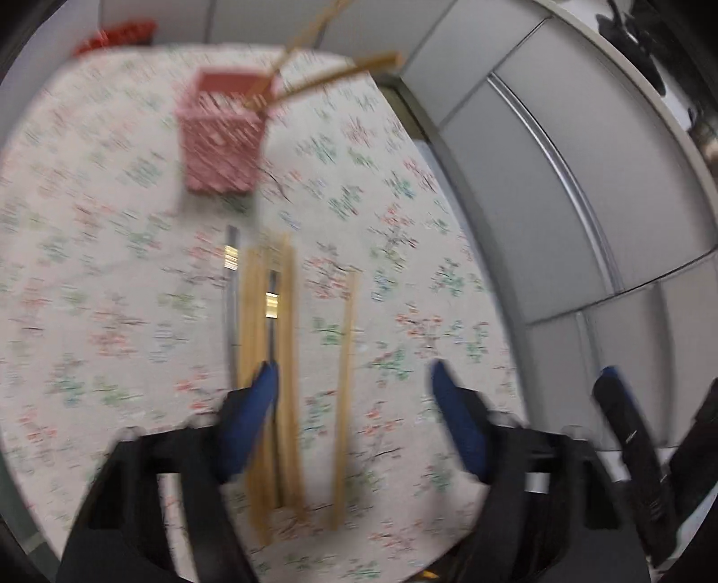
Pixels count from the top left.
[request] What's the depth to the surface at (212, 144)?
[reply] ~16 cm
[request] In terms of depth, which comes first from the camera: the surface at (513, 106) or the surface at (173, 268)?
[reply] the surface at (173, 268)
[request] What is the true 3D distance from the surface at (212, 144) to the surface at (527, 162)?
[reply] ~74 cm
[request] Is the surface at (527, 162) farther from the camera than the surface at (553, 441), or is it the other way around?
[reply] the surface at (527, 162)
[request] the depth at the surface at (429, 321)?
[reply] ~27 cm
[request] For this image, determine the depth of the surface at (284, 501).
[reply] ~17 cm
